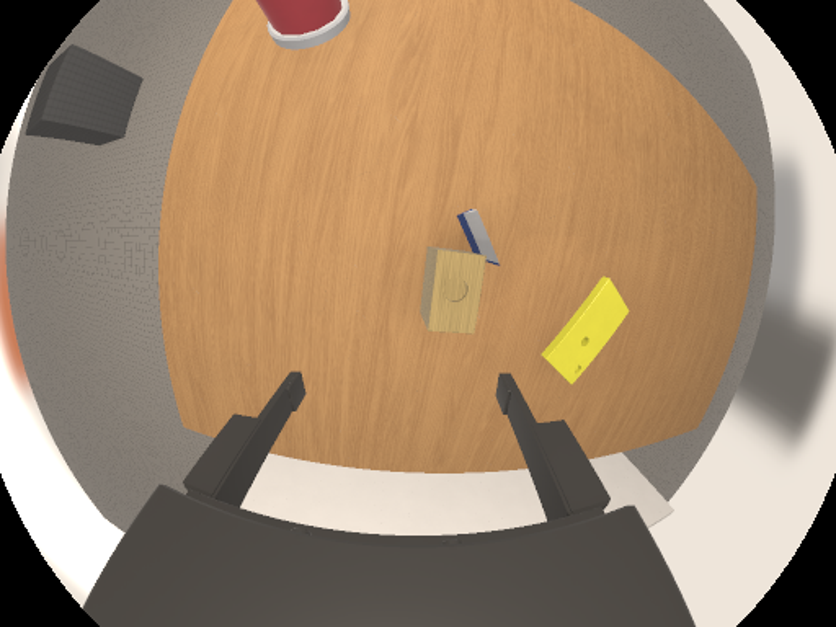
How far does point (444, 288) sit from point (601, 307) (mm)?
209 millimeters

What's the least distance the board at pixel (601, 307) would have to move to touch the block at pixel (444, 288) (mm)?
117 millimeters

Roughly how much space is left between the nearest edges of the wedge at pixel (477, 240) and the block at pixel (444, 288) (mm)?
5 millimeters

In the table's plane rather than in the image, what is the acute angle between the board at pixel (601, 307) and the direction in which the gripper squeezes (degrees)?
49°

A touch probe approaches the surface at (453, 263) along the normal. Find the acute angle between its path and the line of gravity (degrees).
0°

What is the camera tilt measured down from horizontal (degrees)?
73°

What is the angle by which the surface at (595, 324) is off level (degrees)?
0°

